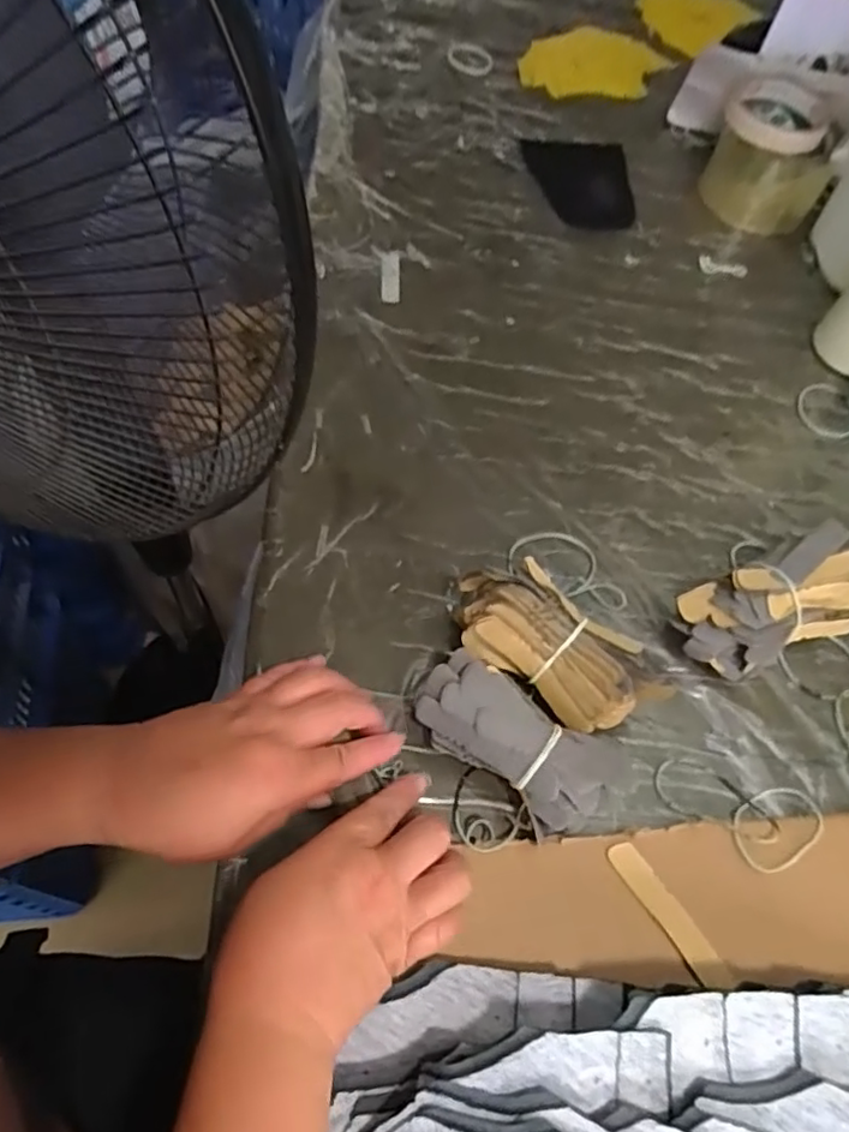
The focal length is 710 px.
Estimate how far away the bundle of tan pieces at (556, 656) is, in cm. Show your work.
Edges: (468, 574), (615, 727)
True size ≈ 12.7 cm
Size in the image = √((615 − 468)² + (727 − 574)²) = 212 px
Depth = focal length × true size ÷ size in the image = 710 × 12.7 ÷ 212 = 42.5 cm
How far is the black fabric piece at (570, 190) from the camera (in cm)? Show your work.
Edges: (526, 167), (627, 167)
True size ≈ 9.4 cm
Size in the image = 627 − 526 = 101 px
Depth = focal length × true size ÷ size in the image = 710 × 9.4 ÷ 101 = 66.1 cm
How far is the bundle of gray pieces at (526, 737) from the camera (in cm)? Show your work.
Edges: (418, 686), (614, 808)
True size ≈ 13.1 cm
Size in the image = √((614 − 418)² + (808 − 686)²) = 231 px
Depth = focal length × true size ÷ size in the image = 710 × 13.1 ÷ 231 = 40.3 cm
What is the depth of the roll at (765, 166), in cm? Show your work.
Edges: (765, 76), (765, 236)
True size ≈ 14.7 cm
Size in the image = 236 − 76 = 160 px
Depth = focal length × true size ÷ size in the image = 710 × 14.7 ÷ 160 = 65.2 cm
